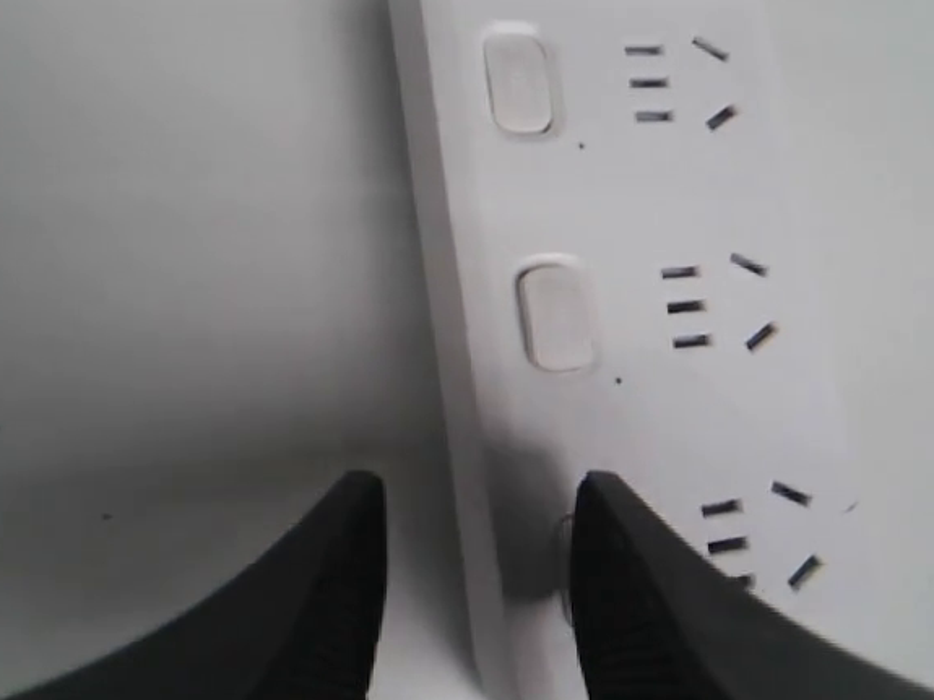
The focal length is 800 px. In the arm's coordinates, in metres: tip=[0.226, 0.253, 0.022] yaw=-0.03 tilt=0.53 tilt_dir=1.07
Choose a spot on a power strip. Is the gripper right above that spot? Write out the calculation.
Power strip: pixel (621, 283)
Going straight down, the gripper lands at: (462, 564)
Error right in the picture ~ 0.027 m
Error up in the picture ~ 0.047 m
Picture right, in the arm's axes = (cos(yaw), sin(yaw)) = (cos(-0.03), sin(-0.03)) = (1.000, -0.030)
Picture up, in the arm's axes = (-sin(yaw), cos(yaw)) = (0.030, 1.000)
Move = error right * picture right + error up * picture up = 0.027 * (1.000, -0.030) + 0.047 * (0.030, 1.000) = (0.028, 0.046) m
New position = tip + move = (0.226, 0.253) + (0.028, 0.046) = (0.254, 0.299) m
Distance to move = sqrt(0.028**2 + 0.046**2) = 0.054 m
Lined up (within 0.02 m)? 0.054 >= 0.02, so no
